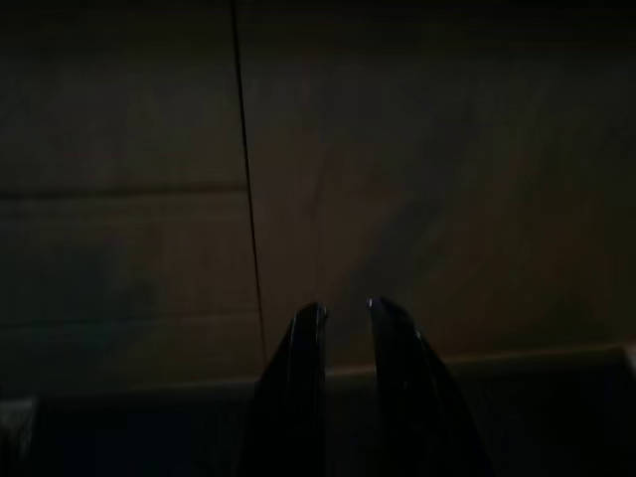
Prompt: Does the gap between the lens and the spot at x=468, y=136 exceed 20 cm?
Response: yes

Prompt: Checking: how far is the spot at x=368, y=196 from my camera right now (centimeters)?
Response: about 42.9 cm

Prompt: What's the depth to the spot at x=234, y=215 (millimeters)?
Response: about 428 mm

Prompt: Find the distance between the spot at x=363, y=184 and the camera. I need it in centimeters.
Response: about 41.7 cm

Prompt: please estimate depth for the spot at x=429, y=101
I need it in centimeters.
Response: about 35.9 cm

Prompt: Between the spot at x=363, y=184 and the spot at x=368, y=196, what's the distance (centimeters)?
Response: about 1.8 cm

